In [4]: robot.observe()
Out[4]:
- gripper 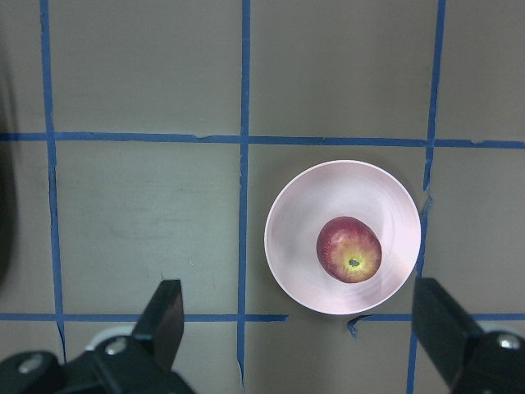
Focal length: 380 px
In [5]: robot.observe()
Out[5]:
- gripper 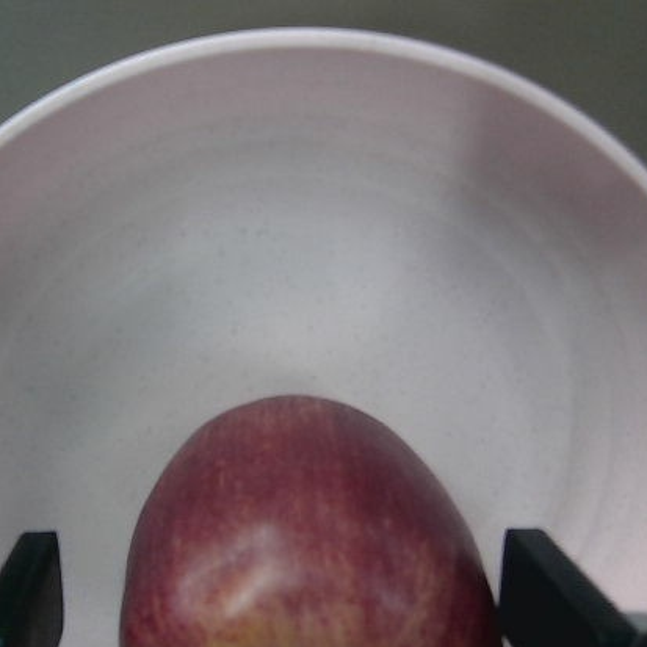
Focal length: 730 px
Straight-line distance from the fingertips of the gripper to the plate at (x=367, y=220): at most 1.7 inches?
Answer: No
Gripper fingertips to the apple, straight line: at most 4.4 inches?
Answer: Yes
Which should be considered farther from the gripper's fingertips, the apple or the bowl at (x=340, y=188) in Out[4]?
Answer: bowl
